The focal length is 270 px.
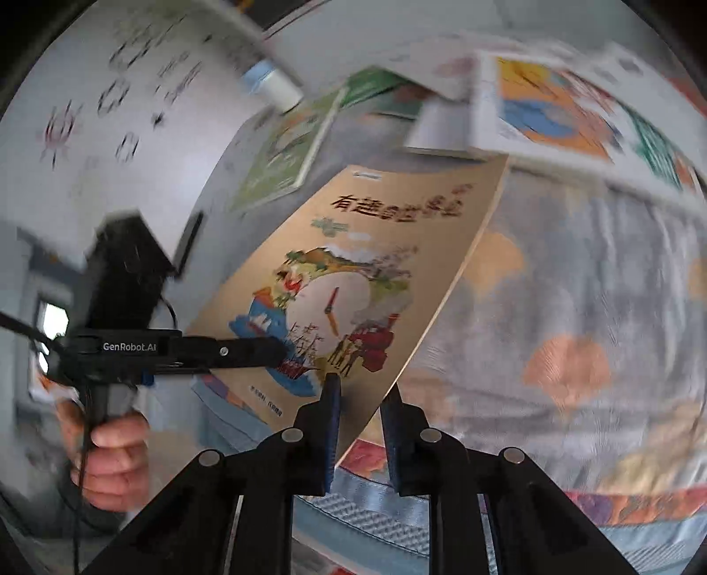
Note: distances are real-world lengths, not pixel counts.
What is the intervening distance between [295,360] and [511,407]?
11.3 cm

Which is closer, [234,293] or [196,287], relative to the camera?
[234,293]

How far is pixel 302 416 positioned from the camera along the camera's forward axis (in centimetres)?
8.8

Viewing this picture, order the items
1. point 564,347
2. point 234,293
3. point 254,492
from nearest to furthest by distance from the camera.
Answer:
point 254,492 → point 564,347 → point 234,293

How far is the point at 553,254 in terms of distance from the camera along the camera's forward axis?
114 millimetres

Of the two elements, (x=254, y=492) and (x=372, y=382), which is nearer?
(x=254, y=492)

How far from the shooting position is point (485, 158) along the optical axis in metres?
0.144

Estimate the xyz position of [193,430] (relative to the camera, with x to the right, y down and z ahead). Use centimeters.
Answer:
(-20.2, 15.3, 27.2)

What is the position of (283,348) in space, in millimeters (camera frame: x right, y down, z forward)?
(-39, 22, 145)

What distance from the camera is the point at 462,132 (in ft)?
0.519

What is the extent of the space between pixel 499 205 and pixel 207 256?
0.379 metres

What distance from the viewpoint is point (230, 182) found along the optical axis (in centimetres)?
40.8

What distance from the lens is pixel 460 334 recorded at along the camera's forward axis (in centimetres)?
13.4

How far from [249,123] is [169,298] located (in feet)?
1.433

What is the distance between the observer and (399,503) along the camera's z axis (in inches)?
5.07

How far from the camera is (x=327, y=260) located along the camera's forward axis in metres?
0.168

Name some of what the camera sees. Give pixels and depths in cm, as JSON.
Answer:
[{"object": "green book", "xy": [283, 155], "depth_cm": 31.4}, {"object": "tan book", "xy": [354, 274], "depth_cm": 15.5}]

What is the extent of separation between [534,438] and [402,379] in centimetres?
7.9
